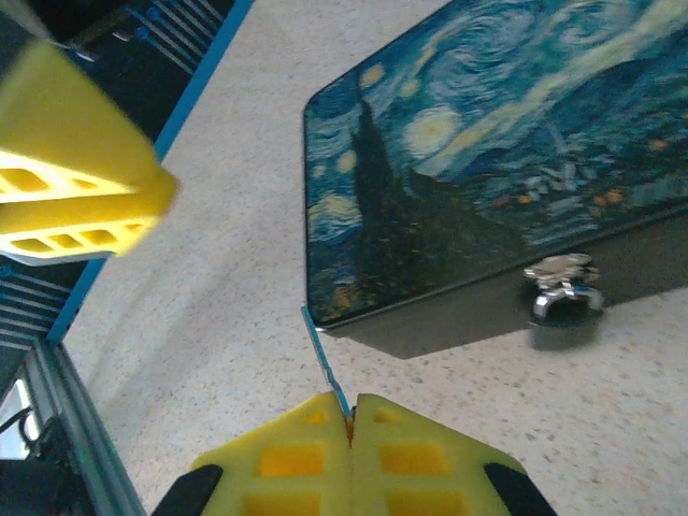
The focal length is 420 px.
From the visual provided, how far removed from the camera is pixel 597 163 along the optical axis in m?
0.16

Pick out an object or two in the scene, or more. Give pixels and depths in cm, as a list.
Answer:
- painted box (462,161): 19.8 cm
- padlock (561,296): 17.5 cm

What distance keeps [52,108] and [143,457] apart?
392 mm

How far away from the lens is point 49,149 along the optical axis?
0.10m

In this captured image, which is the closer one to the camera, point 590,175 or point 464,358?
point 590,175

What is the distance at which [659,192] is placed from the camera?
0.468 ft

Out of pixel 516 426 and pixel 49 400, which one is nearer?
pixel 516 426

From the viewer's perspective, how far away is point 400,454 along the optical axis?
0.07 meters

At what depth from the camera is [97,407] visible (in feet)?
1.61

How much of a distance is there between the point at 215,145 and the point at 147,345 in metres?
0.27

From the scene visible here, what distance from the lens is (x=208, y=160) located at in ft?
1.82

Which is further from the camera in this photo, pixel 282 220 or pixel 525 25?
pixel 282 220

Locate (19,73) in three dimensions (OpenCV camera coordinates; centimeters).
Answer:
(-7.9, -4.6, 10.1)

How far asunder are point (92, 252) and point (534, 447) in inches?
8.60

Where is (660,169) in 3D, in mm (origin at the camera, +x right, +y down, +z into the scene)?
(110, -32, 145)

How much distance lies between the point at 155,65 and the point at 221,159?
29.9cm

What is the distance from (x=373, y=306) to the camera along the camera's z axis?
0.648 ft

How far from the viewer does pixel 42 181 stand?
0.11 m
